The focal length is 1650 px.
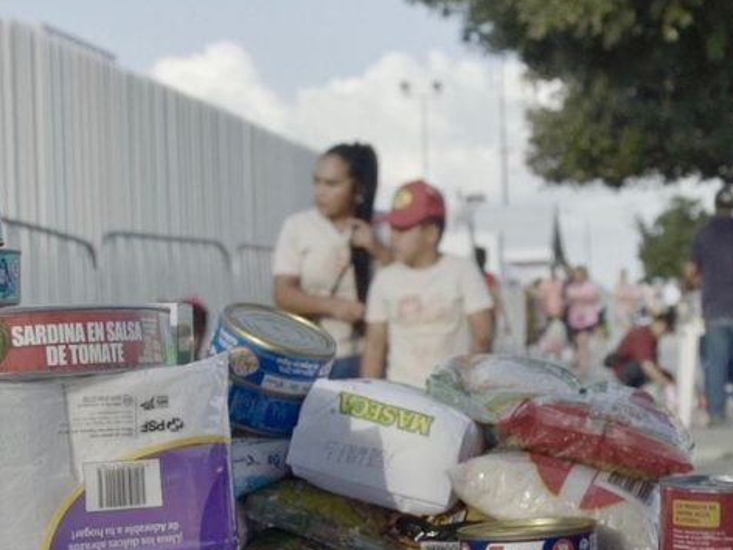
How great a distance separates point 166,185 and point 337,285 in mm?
5689

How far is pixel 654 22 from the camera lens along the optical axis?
16.0 meters

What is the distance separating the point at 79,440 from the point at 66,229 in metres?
9.06

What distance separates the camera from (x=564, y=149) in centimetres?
3469

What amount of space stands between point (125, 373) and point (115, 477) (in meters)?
0.13

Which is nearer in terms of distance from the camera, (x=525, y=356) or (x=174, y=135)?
(x=525, y=356)

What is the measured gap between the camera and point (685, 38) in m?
16.7

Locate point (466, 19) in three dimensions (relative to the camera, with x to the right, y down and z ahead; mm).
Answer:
(1030, -2624, 17046)

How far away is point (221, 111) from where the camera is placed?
15.5 metres

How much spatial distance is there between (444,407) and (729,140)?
25.8 meters

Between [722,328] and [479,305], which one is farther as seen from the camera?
[722,328]

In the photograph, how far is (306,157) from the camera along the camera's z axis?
19152 millimetres

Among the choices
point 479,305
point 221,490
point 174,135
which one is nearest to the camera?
point 221,490

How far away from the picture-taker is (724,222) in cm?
1479

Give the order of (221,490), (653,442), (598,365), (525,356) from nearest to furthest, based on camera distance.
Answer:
(221,490), (653,442), (525,356), (598,365)

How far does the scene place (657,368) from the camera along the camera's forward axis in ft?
62.8

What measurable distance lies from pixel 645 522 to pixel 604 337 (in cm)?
3816

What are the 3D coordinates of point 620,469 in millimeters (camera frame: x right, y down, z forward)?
(404, 311, 2609)

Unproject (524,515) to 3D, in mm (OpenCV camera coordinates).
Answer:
(243, 372, 2549)

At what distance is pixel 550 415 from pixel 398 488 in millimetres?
267

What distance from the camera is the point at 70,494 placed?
2.00 meters

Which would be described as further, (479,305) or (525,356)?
(479,305)

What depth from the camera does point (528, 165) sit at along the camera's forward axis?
42.6m
